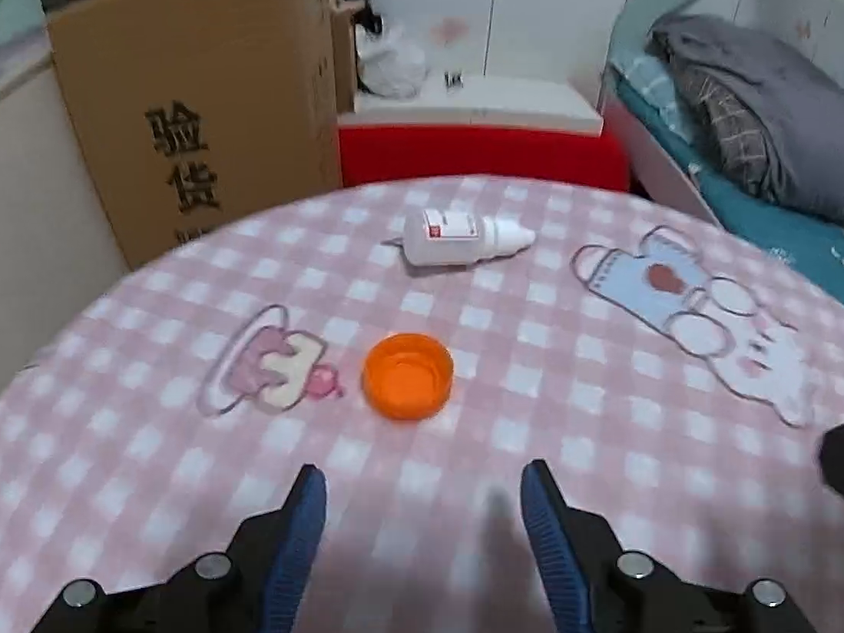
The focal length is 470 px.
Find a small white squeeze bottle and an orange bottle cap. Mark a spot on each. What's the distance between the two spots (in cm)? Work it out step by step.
Small white squeeze bottle: pixel (462, 236), depth: about 18.9 cm
Orange bottle cap: pixel (408, 375), depth: about 15.6 cm
Offset in the image plane: about 5.9 cm
Depth offset = 18.9 - 15.6 = 3.3 cm
Total distance = sqrt(offset in the image plane^2 + depth offset^2) = sqrt(5.9^2 + 3.3^2) = 6.8 cm
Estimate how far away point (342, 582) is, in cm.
12.3
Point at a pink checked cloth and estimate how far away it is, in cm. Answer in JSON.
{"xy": [109, 456], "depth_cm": 14.3}
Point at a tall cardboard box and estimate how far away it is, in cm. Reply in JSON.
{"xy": [209, 96], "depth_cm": 61.0}
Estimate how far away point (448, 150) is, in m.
1.046
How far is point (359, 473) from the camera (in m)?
0.145
